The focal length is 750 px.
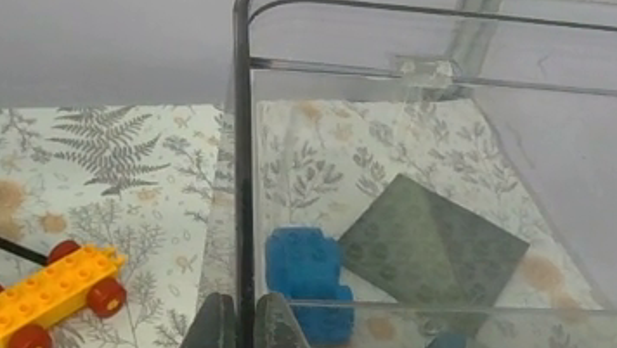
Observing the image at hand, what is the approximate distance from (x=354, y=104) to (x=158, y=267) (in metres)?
0.36

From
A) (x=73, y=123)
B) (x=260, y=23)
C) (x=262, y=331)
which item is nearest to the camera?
(x=262, y=331)

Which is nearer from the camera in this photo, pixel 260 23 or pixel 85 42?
pixel 260 23

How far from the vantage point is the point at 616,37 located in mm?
249

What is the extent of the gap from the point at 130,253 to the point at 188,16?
262 millimetres

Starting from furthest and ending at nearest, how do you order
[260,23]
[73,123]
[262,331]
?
[73,123]
[260,23]
[262,331]

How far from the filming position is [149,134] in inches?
26.73

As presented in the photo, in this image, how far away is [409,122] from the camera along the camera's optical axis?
0.814 ft

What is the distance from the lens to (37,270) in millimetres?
537

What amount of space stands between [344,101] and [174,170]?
1.414 feet

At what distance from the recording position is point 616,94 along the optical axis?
256 millimetres

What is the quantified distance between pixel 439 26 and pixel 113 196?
42.9 centimetres

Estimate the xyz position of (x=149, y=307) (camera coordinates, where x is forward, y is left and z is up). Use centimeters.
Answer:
(53.2, 11.6, -9.7)

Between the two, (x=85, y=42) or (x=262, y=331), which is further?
(x=85, y=42)

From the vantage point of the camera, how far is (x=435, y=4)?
238mm

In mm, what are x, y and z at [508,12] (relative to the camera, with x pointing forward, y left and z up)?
(241, -61, 50)

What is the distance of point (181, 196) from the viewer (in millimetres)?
626

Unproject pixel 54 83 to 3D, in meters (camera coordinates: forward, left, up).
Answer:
(0.725, 0.250, 0.088)

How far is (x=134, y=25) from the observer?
2.327 feet

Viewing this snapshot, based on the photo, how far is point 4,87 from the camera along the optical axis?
0.71 metres

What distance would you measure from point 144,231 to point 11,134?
16.3 cm

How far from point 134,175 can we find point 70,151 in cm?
6.2
